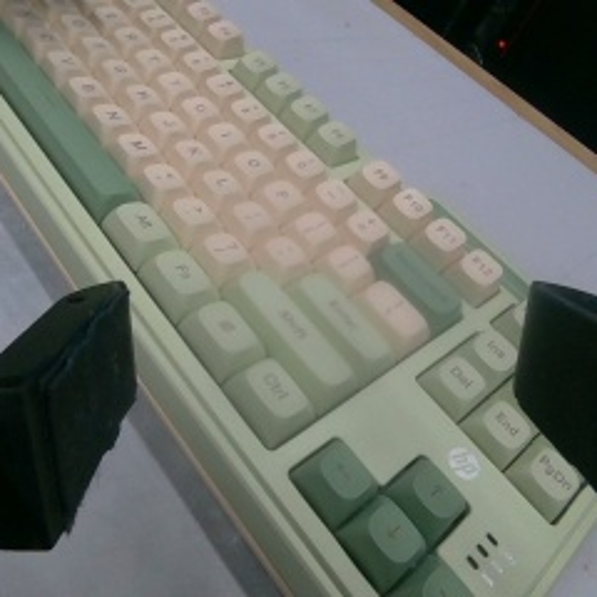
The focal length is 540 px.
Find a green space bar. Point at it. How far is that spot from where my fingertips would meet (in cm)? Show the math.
Where the fingertips would meet: at (325, 329), depth ≈ 11.2 cm
Green space bar: at (95, 177), depth ≈ 18.3 cm
Forward = object depth - fingertip depth = 18.3 - 11.2 = 7.1 cm
Right of the fingertips ≈ -7.2 cm
Down from the fingertips ≈ -4.7 cm
Total distance = √(forward² + right² + down²) = √(7.1² + (-7.2)² + (-4.7)²) = 11.2 cm
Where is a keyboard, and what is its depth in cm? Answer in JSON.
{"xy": [329, 302], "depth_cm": 17.8}
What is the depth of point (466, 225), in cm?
23.7
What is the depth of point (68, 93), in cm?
21.0
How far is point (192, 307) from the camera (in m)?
0.163
